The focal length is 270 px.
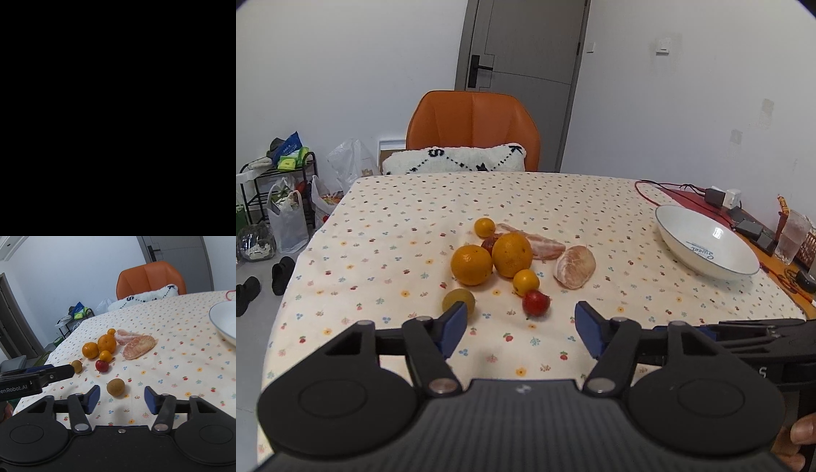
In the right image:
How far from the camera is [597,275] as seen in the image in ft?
0.961

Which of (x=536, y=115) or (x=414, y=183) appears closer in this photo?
(x=414, y=183)

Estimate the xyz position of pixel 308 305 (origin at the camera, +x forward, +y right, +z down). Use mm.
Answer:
(183, -196, 58)

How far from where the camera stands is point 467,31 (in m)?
1.326

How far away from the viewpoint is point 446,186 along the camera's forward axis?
0.448m

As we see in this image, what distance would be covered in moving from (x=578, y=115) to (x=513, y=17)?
2.846 feet

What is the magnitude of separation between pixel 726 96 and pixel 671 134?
362 millimetres

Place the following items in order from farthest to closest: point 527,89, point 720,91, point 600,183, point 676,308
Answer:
point 527,89 > point 720,91 > point 600,183 > point 676,308

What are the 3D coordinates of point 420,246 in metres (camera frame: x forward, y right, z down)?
(0.290, -0.116, 0.004)

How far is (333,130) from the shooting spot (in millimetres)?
1369

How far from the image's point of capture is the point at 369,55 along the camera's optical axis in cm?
119.7

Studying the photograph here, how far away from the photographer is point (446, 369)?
0.220 feet

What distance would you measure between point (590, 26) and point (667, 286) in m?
2.039

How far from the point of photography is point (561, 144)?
202.3cm

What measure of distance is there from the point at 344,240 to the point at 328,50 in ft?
5.863

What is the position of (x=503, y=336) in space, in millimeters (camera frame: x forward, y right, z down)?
(205, -15, 74)

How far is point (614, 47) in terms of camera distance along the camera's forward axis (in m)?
1.299

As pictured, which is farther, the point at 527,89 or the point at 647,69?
the point at 527,89

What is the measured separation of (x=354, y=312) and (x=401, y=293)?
0.047 m

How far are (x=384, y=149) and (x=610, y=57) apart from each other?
62.50 inches

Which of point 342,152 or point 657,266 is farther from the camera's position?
point 342,152

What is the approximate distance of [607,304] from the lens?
245 millimetres

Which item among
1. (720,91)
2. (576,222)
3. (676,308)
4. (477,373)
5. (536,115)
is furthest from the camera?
(536,115)
